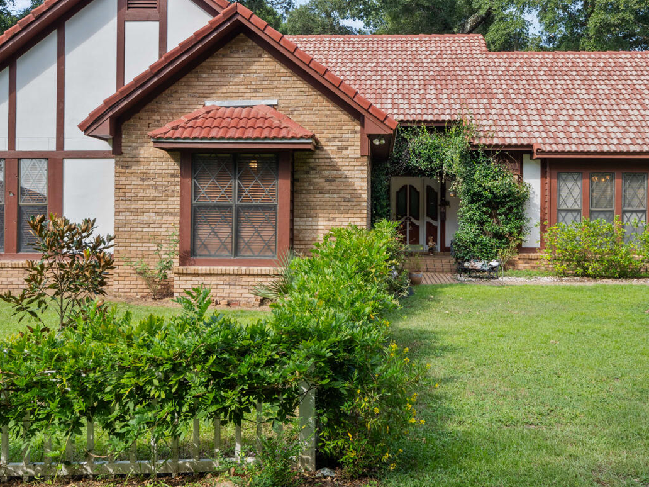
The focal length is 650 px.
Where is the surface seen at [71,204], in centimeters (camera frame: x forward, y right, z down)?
(1363, -524, -83)

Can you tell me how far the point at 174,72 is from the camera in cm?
1199

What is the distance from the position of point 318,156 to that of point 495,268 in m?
5.83

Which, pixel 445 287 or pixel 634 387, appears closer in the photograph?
pixel 634 387

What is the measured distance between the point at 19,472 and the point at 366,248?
5.65 meters

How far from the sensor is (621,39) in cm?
2907

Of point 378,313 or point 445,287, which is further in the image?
point 445,287

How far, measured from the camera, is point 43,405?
4473 mm

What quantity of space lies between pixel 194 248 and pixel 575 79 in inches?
517

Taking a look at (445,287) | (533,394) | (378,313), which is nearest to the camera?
(533,394)

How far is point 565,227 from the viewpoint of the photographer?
15.7 meters

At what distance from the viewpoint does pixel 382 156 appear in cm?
1634

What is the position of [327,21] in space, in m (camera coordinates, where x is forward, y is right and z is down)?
(35.54, 0.17, -12.33)

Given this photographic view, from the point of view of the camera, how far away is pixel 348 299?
18.3 ft

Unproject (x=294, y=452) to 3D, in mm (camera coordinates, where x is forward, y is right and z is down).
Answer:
(4425, -196, 1382)

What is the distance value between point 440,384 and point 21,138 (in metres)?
10.8

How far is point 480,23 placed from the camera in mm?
36297

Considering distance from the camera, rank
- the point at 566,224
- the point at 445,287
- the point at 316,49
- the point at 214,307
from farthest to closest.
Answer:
1. the point at 316,49
2. the point at 566,224
3. the point at 445,287
4. the point at 214,307

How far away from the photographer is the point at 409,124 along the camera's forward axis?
17125mm

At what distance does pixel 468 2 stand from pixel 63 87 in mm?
27200

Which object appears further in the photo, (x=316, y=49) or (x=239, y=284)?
(x=316, y=49)

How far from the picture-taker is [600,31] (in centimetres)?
2704

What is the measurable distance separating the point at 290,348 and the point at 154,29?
35.5ft
